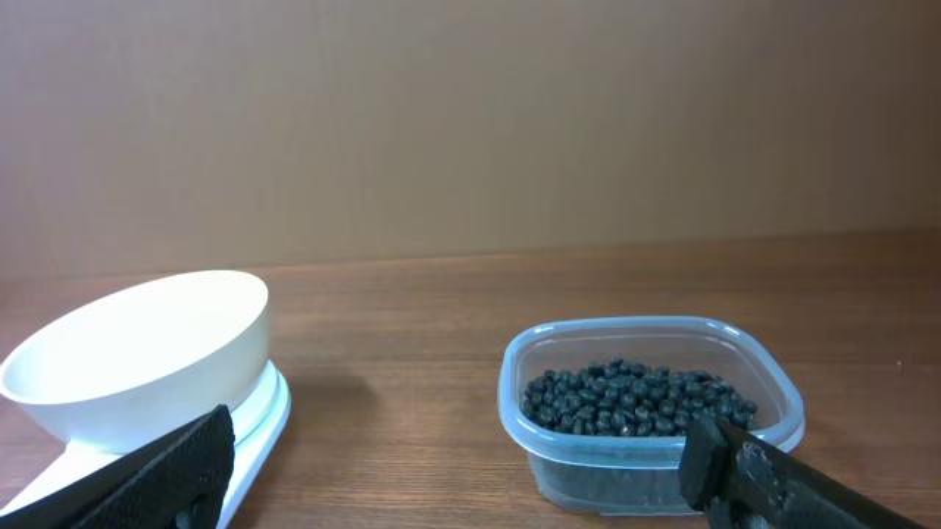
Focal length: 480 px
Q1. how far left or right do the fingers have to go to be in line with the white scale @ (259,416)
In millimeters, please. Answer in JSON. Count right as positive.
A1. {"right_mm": -151}

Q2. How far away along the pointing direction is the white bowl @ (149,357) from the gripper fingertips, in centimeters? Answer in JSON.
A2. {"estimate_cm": 25.3}

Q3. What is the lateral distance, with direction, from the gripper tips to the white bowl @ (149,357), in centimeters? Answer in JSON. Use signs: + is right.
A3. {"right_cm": -26.6}

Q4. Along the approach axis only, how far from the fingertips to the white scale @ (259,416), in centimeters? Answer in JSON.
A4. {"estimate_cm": 19.4}

